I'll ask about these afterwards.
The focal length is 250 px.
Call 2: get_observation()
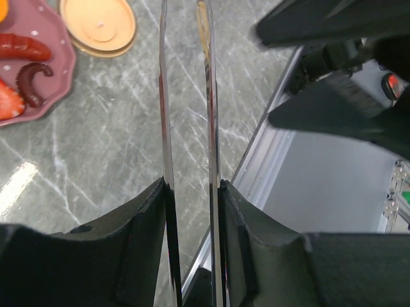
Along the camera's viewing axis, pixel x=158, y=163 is 41.6 cm out.
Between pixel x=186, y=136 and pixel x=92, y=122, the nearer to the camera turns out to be pixel x=92, y=122.
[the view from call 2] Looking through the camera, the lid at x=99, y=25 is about 37.3 cm away.
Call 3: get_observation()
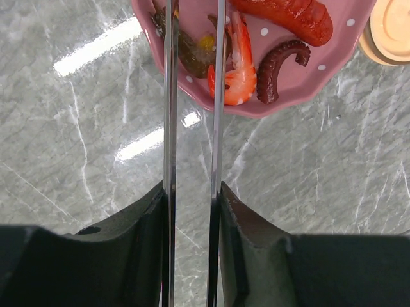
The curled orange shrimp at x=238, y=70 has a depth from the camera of 21.6 cm.
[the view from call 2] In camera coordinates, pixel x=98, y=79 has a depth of 37.8 cm.
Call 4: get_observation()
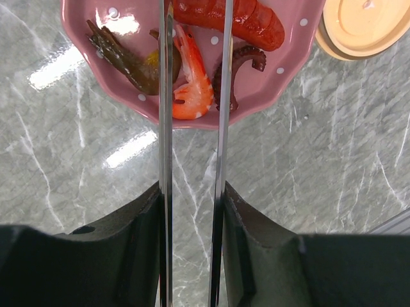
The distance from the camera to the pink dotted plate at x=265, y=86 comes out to 23.0 cm.
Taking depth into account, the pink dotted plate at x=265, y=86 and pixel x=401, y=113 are 19.3 cm apart.
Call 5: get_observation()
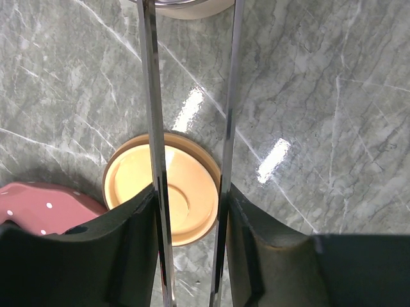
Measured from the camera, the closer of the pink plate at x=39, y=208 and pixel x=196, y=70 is pixel x=196, y=70.
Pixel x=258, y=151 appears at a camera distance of 21.3 cm.
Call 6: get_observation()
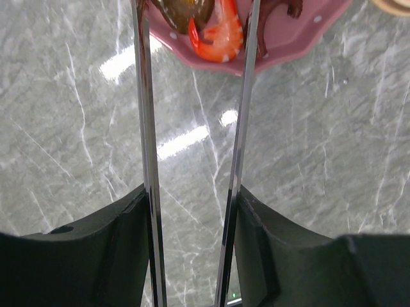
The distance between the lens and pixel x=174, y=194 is 31.4 cm.
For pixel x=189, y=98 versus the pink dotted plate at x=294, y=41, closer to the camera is the pink dotted plate at x=294, y=41.
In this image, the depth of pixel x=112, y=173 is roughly 30.1 cm.
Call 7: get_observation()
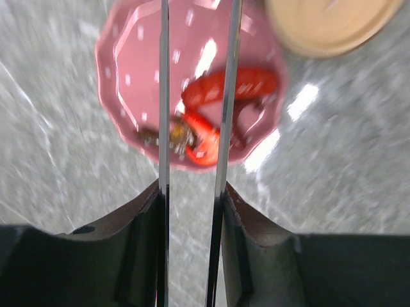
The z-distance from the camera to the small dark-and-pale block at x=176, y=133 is 28.9 cm.
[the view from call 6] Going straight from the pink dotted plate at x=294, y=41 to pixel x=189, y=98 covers 11.1 cm.
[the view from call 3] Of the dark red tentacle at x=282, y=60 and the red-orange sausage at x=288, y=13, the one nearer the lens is the red-orange sausage.
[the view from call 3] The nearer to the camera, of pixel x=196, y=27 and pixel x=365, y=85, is pixel x=196, y=27.
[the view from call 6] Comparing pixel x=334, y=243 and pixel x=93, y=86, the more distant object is pixel x=93, y=86.
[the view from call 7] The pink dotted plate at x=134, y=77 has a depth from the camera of 26.9 cm.
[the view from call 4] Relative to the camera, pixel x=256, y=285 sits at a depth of 5.8 cm.
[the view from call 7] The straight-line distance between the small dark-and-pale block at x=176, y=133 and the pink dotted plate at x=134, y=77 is 7.6 cm.
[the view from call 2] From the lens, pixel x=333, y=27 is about 10.9 cm away.
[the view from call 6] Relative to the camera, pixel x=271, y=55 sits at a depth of 22.2 cm.
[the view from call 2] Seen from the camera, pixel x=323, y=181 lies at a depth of 60.8 cm.
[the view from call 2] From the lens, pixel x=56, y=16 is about 33.5 cm away.
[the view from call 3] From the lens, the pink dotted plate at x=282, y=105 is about 23.6 cm away.
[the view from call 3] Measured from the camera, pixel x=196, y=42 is 21.0 cm away.
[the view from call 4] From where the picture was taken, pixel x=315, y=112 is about 27.1 cm away.
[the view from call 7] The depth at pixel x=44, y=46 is 27.9 cm.
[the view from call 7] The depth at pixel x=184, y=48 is 24.6 cm.
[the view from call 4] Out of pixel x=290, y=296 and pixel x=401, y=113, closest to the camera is pixel x=290, y=296.
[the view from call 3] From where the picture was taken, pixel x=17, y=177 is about 25.3 cm away.
